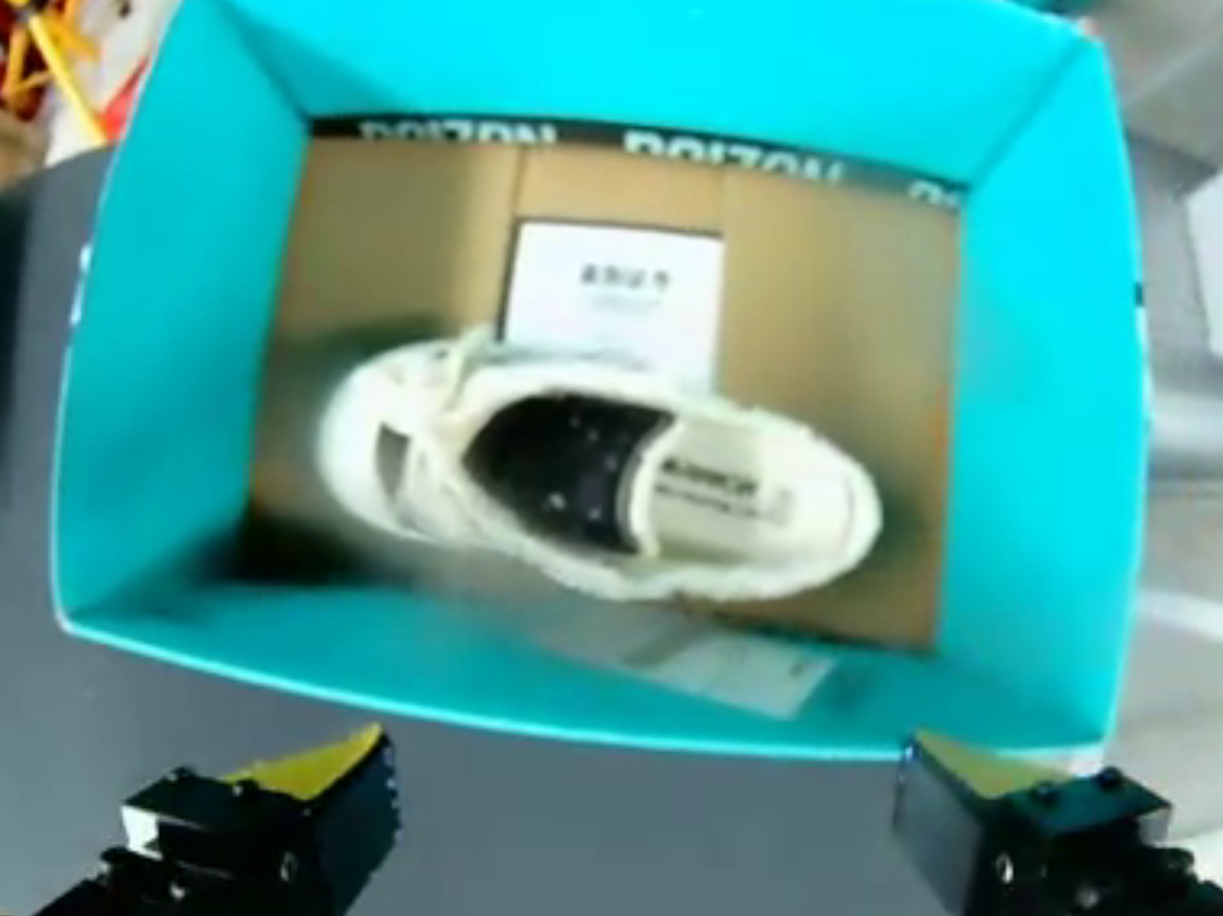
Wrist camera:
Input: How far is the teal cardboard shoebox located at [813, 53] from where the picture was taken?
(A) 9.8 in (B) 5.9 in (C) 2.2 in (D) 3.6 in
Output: A
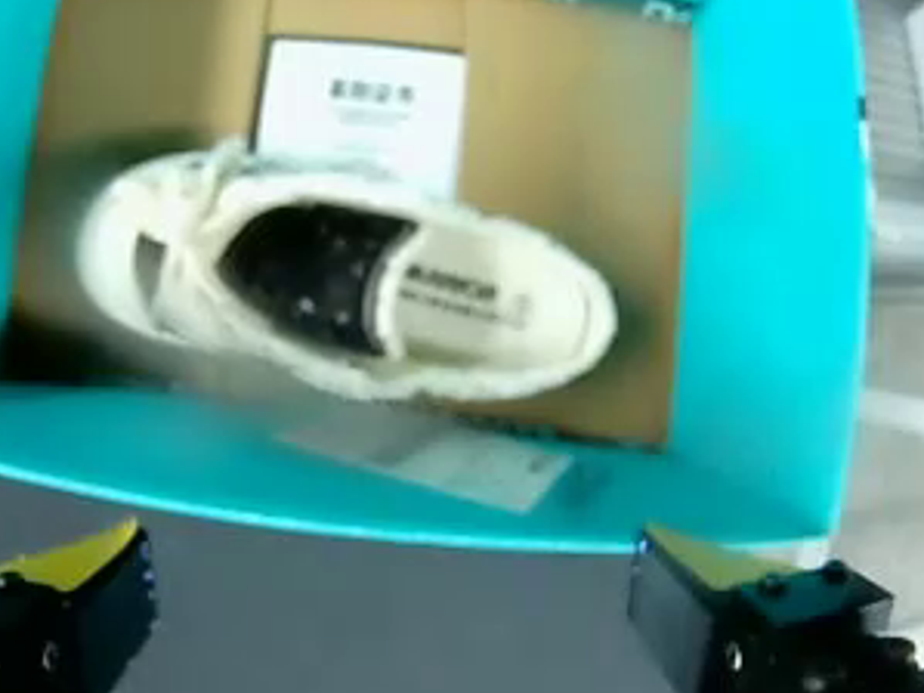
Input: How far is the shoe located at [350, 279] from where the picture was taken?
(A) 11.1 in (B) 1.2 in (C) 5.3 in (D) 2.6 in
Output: A
